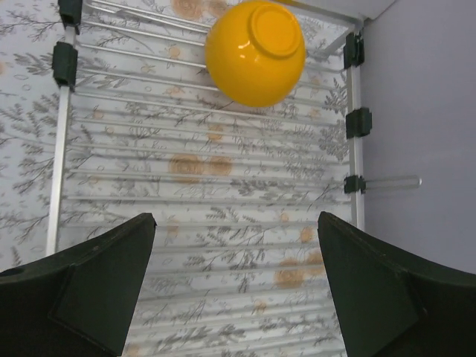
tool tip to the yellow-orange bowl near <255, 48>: 7.3 in
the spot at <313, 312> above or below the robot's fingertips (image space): below
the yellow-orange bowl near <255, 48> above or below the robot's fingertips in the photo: above
